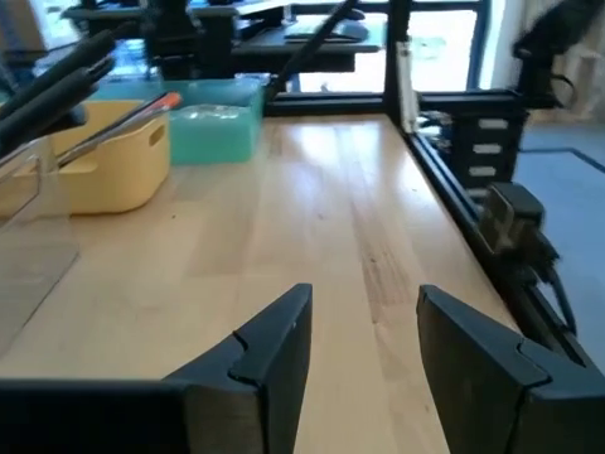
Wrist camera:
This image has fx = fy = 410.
Q: Find which of pixel (581, 420) and pixel (430, 18) lies farther from the camera.
A: pixel (430, 18)
Q: Please tell me the depth of pixel (560, 367) as seen from the camera. Roughly is fine.
A: 6 centimeters
Q: Depth to pixel (366, 85), please. Roughly is fine.
A: 78 centimeters
Q: closer to camera: pixel (211, 352) or pixel (381, 182)?
A: pixel (211, 352)
Q: Where along the depth axis is pixel (364, 365), counting from the camera? Roughly is fine.
A: 24 centimeters
